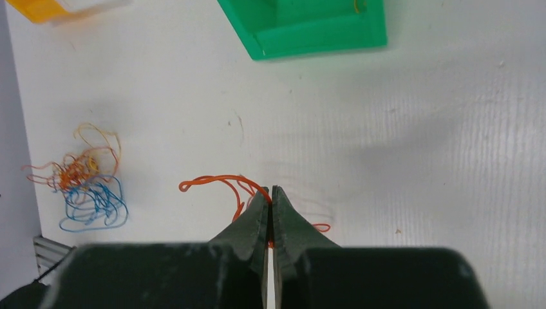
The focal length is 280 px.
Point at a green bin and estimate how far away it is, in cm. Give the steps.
Location: (285, 28)
Edges: (235, 30), (385, 30)
Size in pixels = 385 - 235 = 150 px
Actual size ≈ 12.1 cm
Depth = focal length × actual size / size in pixels = 280 × 12.1 / 150 = 22.6 cm
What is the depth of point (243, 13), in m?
0.230
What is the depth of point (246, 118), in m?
0.312
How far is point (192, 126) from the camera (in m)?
0.356
